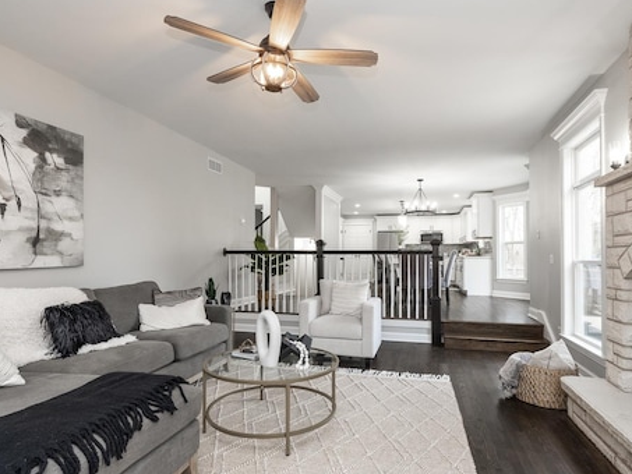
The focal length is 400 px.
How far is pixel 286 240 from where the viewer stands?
403 inches

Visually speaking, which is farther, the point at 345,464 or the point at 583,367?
the point at 583,367

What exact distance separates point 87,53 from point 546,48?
3.57 metres

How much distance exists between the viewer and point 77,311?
3.00m

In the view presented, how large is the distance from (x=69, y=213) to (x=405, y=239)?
10728 millimetres

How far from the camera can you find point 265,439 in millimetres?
2521

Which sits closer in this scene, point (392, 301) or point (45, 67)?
point (45, 67)

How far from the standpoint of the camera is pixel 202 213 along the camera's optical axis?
19.5 ft

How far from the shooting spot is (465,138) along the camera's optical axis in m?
5.43

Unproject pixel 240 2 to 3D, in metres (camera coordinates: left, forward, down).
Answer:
(0.47, 2.61, -1.46)

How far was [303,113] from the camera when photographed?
4.55 meters

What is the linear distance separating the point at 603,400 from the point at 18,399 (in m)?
3.28

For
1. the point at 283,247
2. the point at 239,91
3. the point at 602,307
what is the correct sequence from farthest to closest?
the point at 283,247 → the point at 239,91 → the point at 602,307

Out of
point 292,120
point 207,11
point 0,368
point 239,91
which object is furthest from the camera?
point 292,120

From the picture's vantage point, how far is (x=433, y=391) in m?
3.40

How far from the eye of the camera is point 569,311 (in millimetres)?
4138

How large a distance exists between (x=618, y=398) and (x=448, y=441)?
1109mm

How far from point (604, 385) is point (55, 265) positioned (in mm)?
4411

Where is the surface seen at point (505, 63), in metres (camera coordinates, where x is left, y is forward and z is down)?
(-1.58, 3.35, -1.43)

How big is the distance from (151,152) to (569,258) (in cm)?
484

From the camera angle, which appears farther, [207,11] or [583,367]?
[583,367]

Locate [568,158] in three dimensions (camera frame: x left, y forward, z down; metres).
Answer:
(-2.72, 4.27, -0.84)

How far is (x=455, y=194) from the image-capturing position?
9.84 metres
